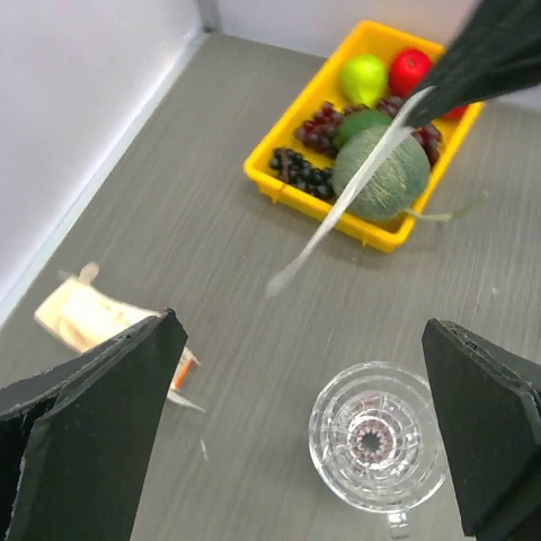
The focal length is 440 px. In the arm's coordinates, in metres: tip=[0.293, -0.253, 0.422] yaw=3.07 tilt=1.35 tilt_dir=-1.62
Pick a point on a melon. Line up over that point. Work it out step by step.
Melon: at (398, 183)
Where the gripper would land: (326, 422)
Gap right in the image ≈ 0.085 m
Gap up in the image ≈ 0.272 m
Image right, in the arm's axes = (cos(yaw), sin(yaw)) = (cos(3.07), sin(3.07)) = (-0.997, 0.072)
Image up, in the arm's axes = (-sin(yaw), cos(yaw)) = (-0.072, -0.997)
Move = gap right × image right + gap up × image up = 0.085 × (-0.997, 0.072) + 0.272 × (-0.072, -0.997) = (-0.104, -0.265) m
New position = tip + move = (0.293, -0.253) + (-0.104, -0.265) = (0.189, -0.518) m
Distance to move = √((-0.104)² + (-0.265)²) = 0.285 m
Lined up before the move (within 0.02 m)? 0.285 ≥ 0.02, so no
